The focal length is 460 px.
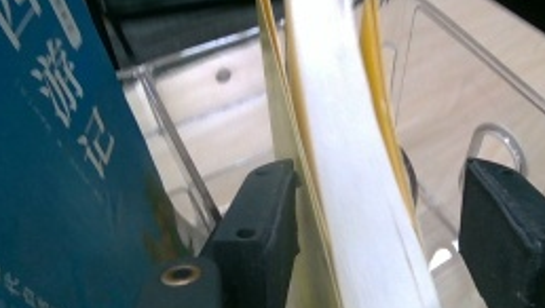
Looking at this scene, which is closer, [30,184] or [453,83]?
[30,184]

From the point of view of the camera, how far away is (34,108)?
154 millimetres

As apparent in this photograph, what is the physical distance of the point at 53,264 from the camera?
0.451 ft

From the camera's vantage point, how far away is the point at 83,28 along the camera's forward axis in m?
0.19

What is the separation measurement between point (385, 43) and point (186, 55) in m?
0.13

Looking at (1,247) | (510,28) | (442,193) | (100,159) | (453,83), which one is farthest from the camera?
(510,28)

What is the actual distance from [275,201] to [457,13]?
19.39 inches

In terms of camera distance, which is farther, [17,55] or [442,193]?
[442,193]

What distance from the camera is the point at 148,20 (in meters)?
1.07

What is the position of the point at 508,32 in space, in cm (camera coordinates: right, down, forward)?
(25.9, -13.4, 47.5)

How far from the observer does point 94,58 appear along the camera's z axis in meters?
0.20

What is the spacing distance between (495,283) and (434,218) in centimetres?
26.6

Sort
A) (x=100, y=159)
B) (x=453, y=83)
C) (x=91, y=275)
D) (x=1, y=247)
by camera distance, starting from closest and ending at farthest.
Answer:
(x=1, y=247), (x=91, y=275), (x=100, y=159), (x=453, y=83)

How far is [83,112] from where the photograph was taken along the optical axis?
18.7cm

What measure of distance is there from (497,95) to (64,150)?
19.9 cm

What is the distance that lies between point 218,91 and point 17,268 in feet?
0.54

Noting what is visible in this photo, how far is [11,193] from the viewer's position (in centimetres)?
12.8

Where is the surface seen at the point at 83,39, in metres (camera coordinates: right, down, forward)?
(-0.072, -0.044, 0.189)

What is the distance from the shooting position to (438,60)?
264mm

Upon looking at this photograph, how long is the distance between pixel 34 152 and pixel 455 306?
260mm

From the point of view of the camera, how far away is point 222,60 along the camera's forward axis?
25.6 cm

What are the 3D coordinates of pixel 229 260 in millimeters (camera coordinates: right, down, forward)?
(-7, 17, 74)

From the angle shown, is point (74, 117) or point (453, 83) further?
point (453, 83)
